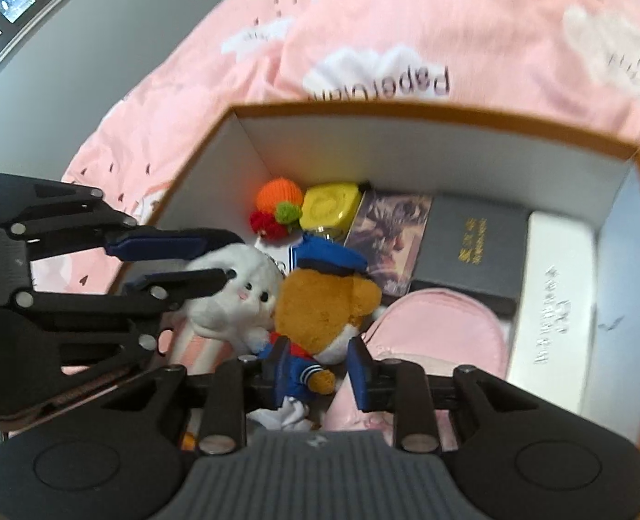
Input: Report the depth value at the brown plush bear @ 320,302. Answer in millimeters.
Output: About 202 millimeters
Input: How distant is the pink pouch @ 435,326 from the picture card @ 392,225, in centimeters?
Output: About 9.4 centimeters
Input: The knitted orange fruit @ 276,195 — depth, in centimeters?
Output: About 28.3 centimeters
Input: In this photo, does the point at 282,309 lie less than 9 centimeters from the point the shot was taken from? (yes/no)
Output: No
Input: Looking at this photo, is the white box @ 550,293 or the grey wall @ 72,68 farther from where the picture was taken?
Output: The grey wall
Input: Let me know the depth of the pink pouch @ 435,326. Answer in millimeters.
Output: About 181 millimeters
